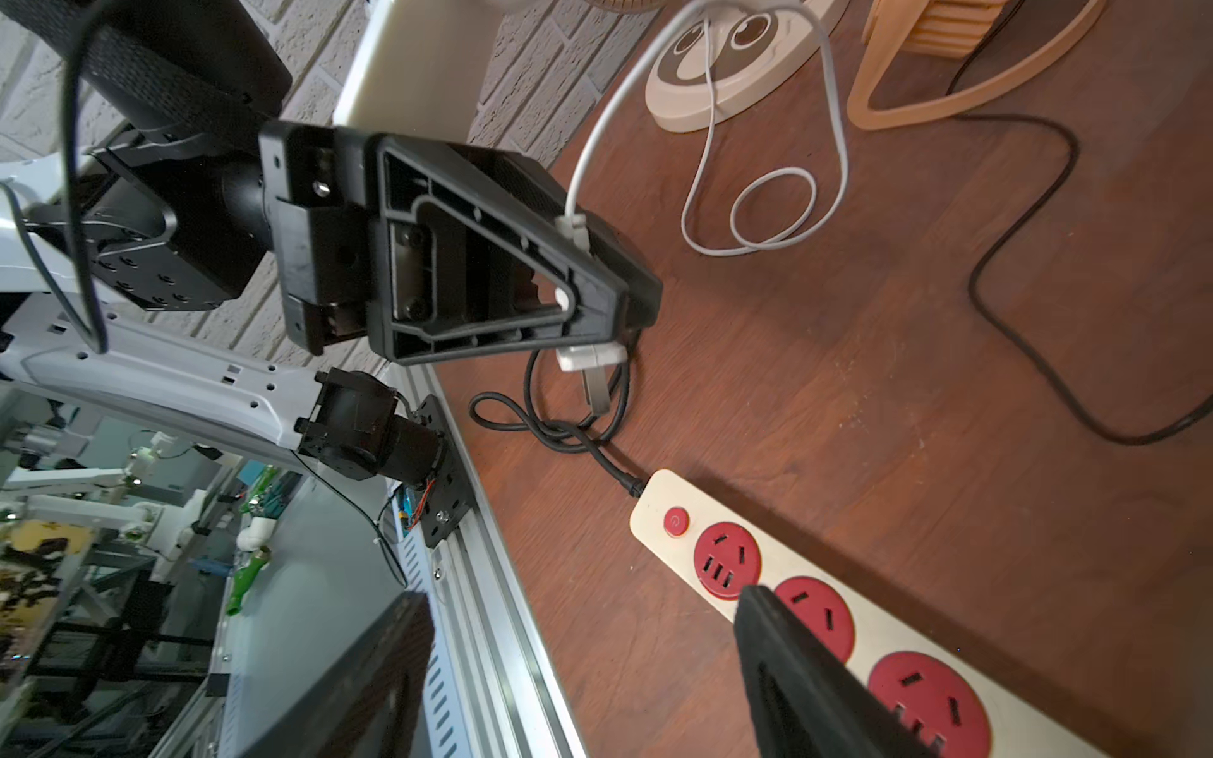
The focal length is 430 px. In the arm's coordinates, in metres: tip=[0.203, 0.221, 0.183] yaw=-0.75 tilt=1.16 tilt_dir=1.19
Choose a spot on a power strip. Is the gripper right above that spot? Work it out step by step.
Power strip: at (949, 703)
Where the gripper would land: (816, 644)
Error right in the image: about 0.049 m
Error up in the image: about -0.019 m
Image right, in the arm's axes = (cos(yaw), sin(yaw)) = (cos(-0.75), sin(-0.75)) = (0.732, -0.682)
Image up, in the arm's axes = (-sin(yaw), cos(yaw)) = (0.682, 0.732)
Move = error right * image right + error up * image up = 0.049 * (0.732, -0.682) + (-0.019) * (0.682, 0.732) = (0.023, -0.047) m
New position = tip + move = (0.203, 0.221) + (0.023, -0.047) = (0.226, 0.174) m
Distance to move = sqrt(0.023^2 + (-0.047)^2) = 0.052 m
Lined up (within 0.02 m)? 0.052 >= 0.02, so no
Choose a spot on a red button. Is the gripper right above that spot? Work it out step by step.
Red button: at (676, 517)
Where the gripper would land: (816, 644)
Error right in the image: about -0.054 m
Error up in the image: about 0.060 m
Image right, in the arm's axes = (cos(yaw), sin(yaw)) = (cos(-0.75), sin(-0.75)) = (0.732, -0.682)
Image up, in the arm's axes = (-sin(yaw), cos(yaw)) = (0.682, 0.732)
Move = error right * image right + error up * image up = -0.054 * (0.732, -0.682) + 0.060 * (0.682, 0.732) = (0.001, 0.081) m
New position = tip + move = (0.203, 0.221) + (0.001, 0.081) = (0.204, 0.302) m
Distance to move = sqrt(0.001^2 + 0.081^2) = 0.081 m
Lined up (within 0.02 m)? 0.081 >= 0.02, so no
